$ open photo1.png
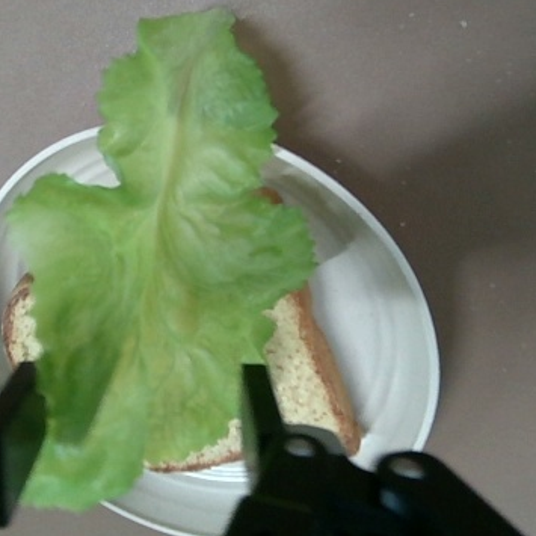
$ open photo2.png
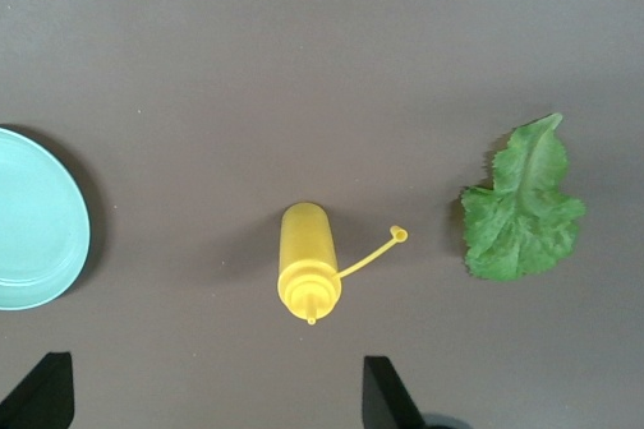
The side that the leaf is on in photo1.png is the left.
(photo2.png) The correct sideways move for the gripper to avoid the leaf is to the left.
